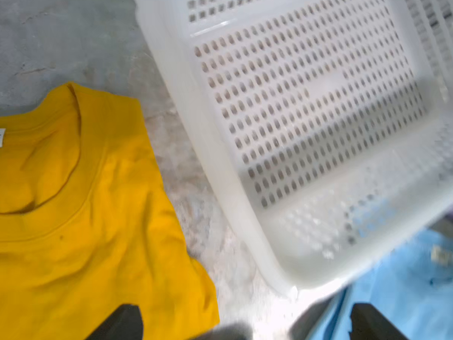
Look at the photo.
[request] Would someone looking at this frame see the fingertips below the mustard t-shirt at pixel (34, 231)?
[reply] Yes.
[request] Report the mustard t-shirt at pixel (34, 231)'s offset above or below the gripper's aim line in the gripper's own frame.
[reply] For the arm to point straight at the mustard t-shirt at pixel (34, 231), its up/down shift in gripper coordinates is 4.3 centimeters down.
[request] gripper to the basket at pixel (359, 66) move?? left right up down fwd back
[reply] Move 13.2 centimeters to the right, 5.5 centimeters up and 25.2 centimeters forward.
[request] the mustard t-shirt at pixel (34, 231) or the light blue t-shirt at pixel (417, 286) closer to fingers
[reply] The nearer one: the mustard t-shirt.
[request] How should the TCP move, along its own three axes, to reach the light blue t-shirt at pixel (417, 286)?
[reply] Using the gripper's own axes, the move from the fingertips to the light blue t-shirt at pixel (417, 286) is 20.7 centimeters to the right, 17.0 centimeters down and 15.1 centimeters forward.
